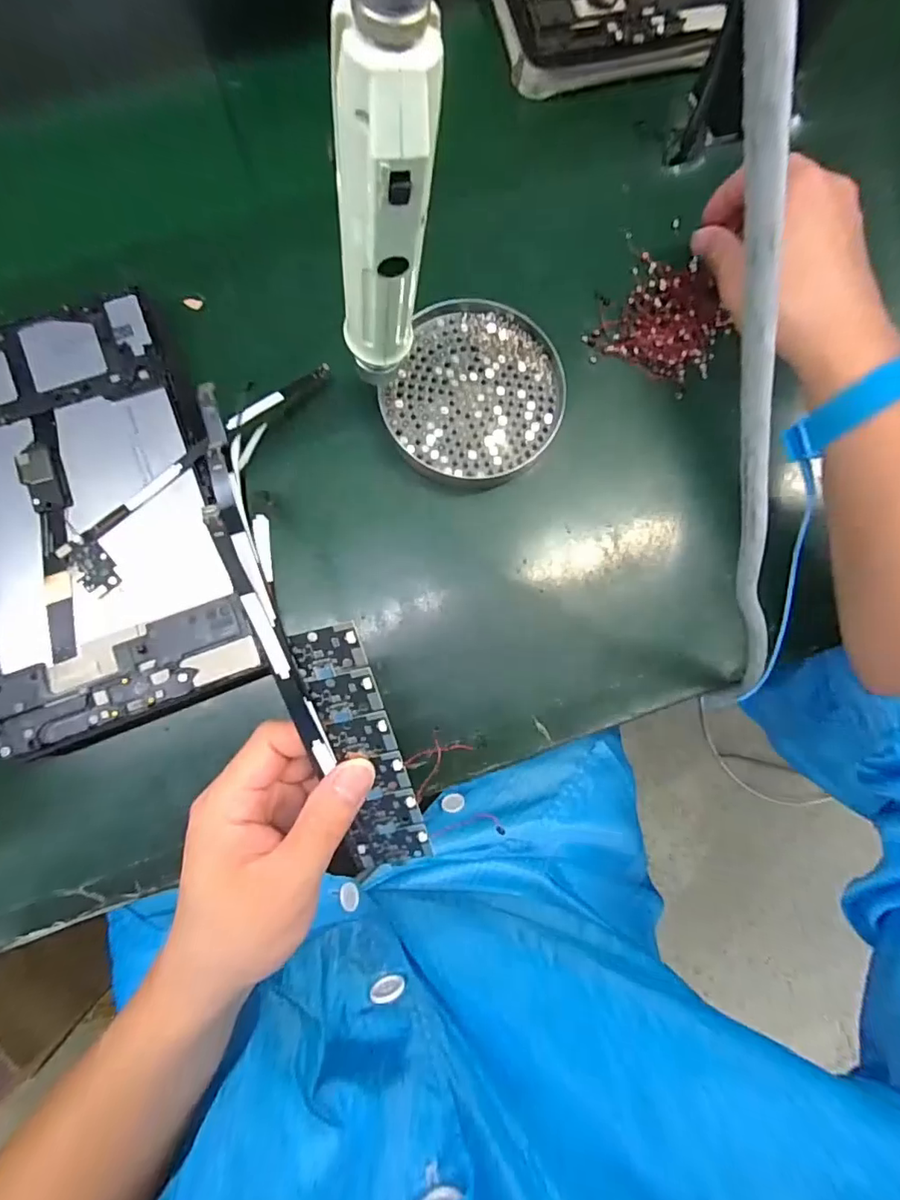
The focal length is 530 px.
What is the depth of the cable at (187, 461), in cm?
30.6
